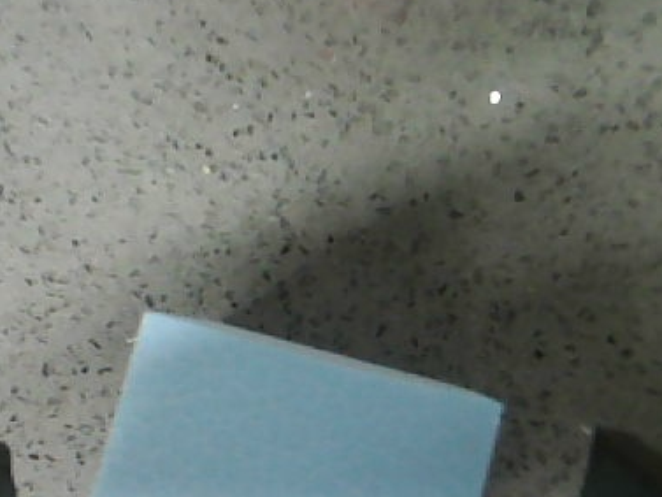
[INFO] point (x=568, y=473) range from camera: 18.9cm
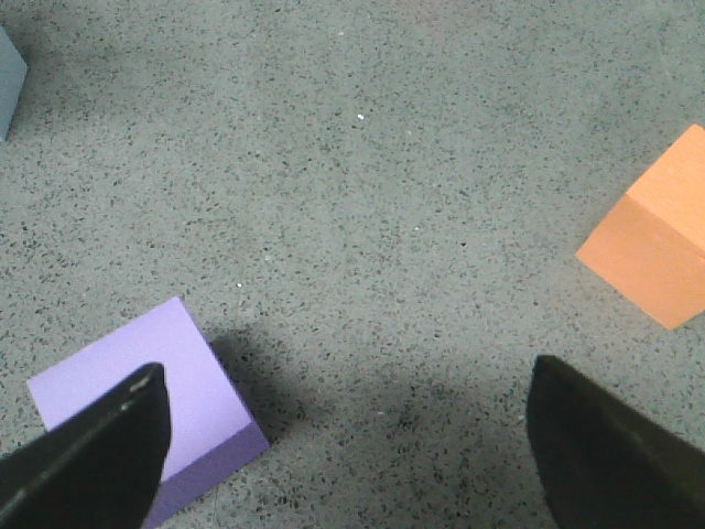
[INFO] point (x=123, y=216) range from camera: 30.0cm
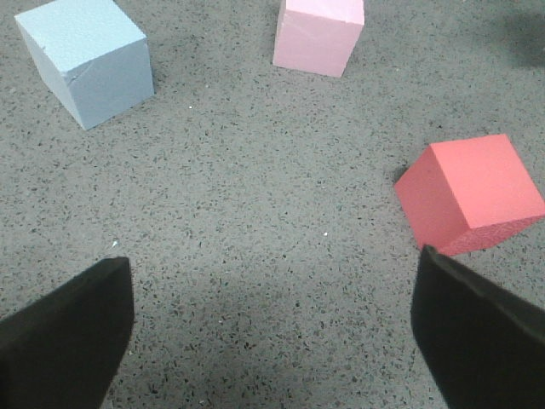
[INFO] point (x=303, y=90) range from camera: 36.0cm
